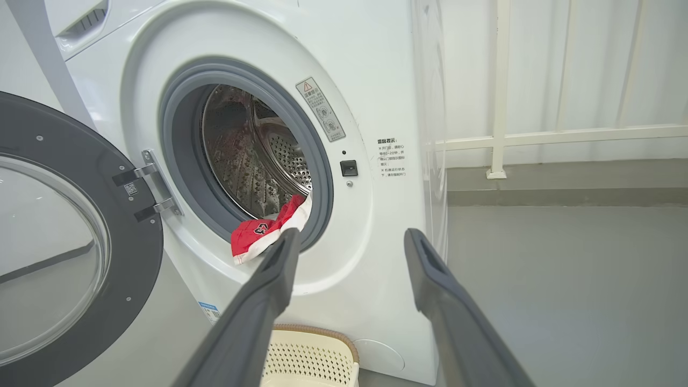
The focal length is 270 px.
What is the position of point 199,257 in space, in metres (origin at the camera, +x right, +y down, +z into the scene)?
(-0.293, 0.127, 0.531)

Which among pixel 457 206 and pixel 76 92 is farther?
pixel 457 206

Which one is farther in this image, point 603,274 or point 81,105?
point 603,274

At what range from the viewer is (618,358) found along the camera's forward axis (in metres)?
0.455

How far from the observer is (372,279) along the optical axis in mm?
383

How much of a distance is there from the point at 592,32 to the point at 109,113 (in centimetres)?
123.9

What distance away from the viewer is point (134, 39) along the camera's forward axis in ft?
1.140

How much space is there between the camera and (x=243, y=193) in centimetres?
61.7

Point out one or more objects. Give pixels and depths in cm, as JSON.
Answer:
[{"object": "white railing", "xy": [538, 137], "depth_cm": 89.7}, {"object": "open door", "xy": [70, 241], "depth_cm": 37.5}]

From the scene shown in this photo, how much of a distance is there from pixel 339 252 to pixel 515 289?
51.8 cm

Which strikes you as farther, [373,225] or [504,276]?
[504,276]

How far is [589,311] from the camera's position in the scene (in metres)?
0.552

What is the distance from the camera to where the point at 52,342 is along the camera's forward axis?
0.363 metres

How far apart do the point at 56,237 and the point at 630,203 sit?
4.681 ft

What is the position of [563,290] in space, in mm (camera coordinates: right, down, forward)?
(526, 228, 616)

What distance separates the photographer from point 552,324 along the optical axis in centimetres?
54.5

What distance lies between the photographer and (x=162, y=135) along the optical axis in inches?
17.04

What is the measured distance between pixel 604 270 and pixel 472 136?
0.561 m
